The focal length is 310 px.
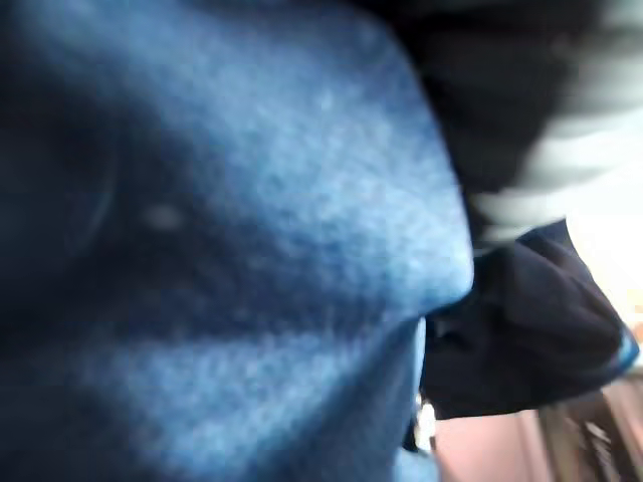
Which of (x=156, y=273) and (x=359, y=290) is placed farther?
(x=359, y=290)

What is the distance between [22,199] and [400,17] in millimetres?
92

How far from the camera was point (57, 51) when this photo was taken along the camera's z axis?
0.237 ft

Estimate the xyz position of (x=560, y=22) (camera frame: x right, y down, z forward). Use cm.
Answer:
(4.9, -5.0, 6.6)

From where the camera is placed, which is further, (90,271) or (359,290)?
(359,290)

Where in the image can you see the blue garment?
[250, 252]

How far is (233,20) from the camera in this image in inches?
2.79

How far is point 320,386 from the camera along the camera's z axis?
74mm

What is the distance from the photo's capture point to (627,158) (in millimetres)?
91

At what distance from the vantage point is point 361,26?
0.217 feet

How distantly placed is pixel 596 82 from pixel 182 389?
12.0cm

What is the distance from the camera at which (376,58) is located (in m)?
0.073

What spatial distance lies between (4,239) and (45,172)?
18 mm

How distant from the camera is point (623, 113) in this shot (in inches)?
3.34

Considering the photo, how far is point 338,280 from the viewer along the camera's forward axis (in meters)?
0.083

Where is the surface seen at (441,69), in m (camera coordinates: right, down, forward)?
(0.024, -0.041, 0.068)
